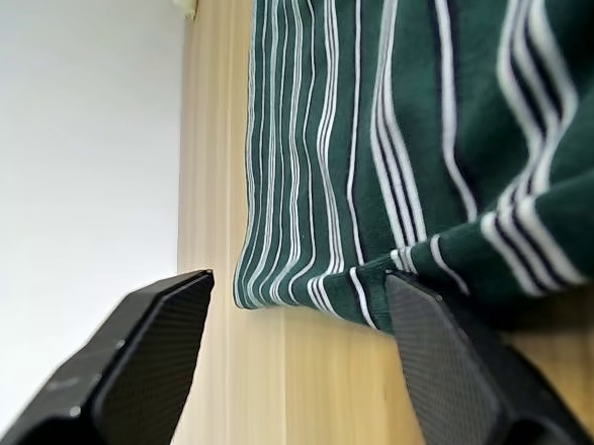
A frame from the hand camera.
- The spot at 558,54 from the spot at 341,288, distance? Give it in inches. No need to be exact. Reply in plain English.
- It's about 3 inches.
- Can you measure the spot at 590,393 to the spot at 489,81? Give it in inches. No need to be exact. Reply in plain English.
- Approximately 3 inches.
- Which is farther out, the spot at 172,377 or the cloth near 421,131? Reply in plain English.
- Farther: the cloth near 421,131
